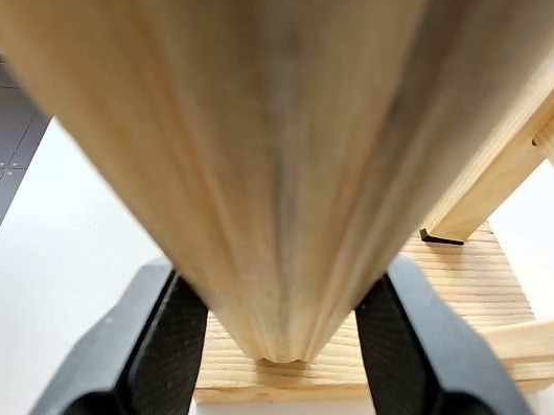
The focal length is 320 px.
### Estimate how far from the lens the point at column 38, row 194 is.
0.264m

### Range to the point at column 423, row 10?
0.031m

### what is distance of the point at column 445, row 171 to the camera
0.047m

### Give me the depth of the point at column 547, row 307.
0.245m

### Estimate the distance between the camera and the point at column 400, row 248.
0.064m

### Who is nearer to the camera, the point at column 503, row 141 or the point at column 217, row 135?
the point at column 217, row 135

